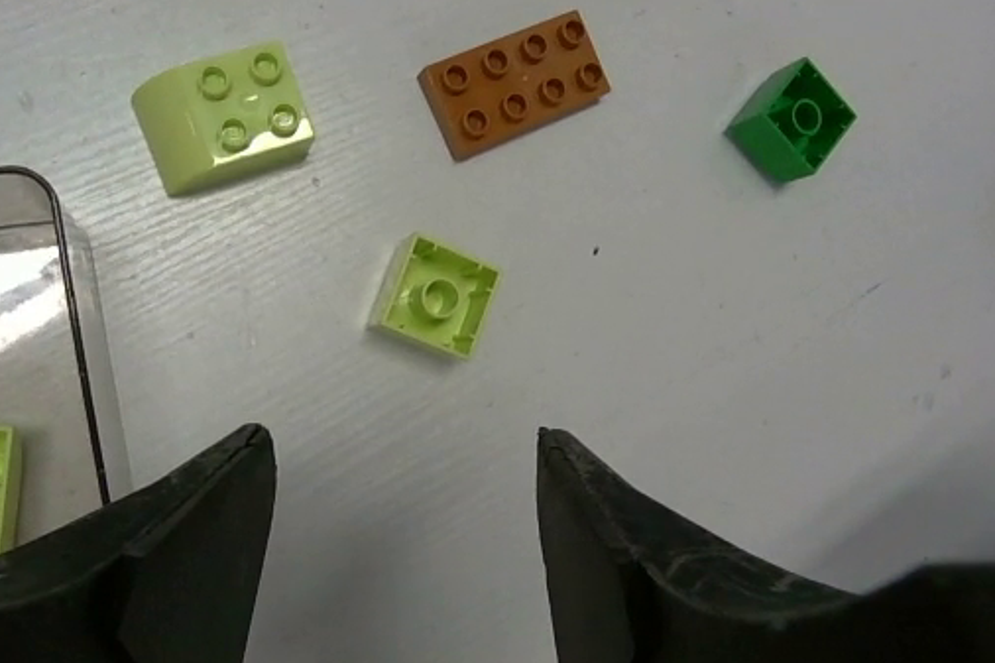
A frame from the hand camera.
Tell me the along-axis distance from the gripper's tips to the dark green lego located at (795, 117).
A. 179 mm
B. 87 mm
A
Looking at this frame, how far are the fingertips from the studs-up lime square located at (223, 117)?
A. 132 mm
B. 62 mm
A
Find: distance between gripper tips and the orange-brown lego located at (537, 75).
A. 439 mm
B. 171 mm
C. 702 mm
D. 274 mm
B
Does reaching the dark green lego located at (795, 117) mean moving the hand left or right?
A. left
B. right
B
